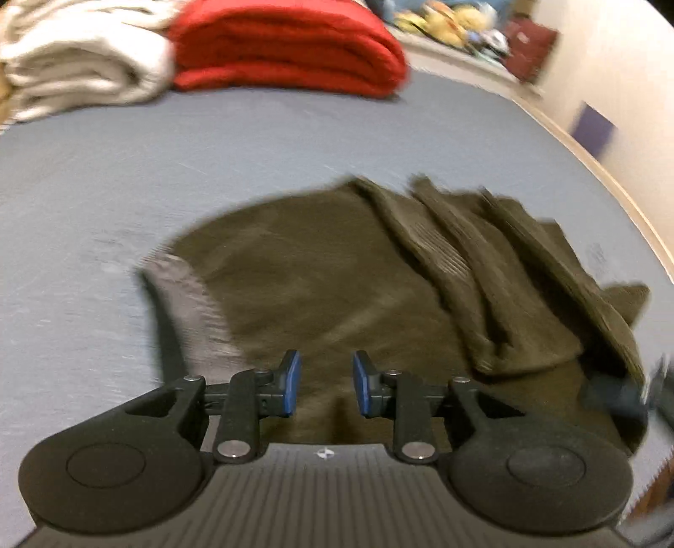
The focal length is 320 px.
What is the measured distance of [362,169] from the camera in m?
0.48

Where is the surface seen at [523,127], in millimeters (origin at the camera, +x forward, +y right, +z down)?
(892, 740, -580)

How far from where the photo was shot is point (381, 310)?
28.5cm

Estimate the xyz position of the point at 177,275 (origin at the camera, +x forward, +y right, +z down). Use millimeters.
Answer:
(271, -141, -6)

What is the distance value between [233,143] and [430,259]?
375mm

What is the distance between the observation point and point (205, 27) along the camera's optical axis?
468 mm

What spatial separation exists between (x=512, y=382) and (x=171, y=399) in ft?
0.99

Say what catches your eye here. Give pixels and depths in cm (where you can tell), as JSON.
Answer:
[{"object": "folded red blanket", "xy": [286, 46], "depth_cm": 55.9}, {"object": "white blanket", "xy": [80, 63]}, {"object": "olive-brown corduroy pants", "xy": [319, 278], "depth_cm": 29.9}]

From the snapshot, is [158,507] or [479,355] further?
[479,355]

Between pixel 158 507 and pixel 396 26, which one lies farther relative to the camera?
pixel 396 26

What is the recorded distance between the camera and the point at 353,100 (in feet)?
2.24

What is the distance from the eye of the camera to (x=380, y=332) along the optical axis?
27.2 centimetres

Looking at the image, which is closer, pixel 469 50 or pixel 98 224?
pixel 98 224

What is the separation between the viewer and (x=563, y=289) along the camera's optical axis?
291 mm

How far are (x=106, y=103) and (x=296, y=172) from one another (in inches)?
23.62

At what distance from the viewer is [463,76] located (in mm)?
1109

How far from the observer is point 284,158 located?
46.3 centimetres

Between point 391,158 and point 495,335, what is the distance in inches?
14.77
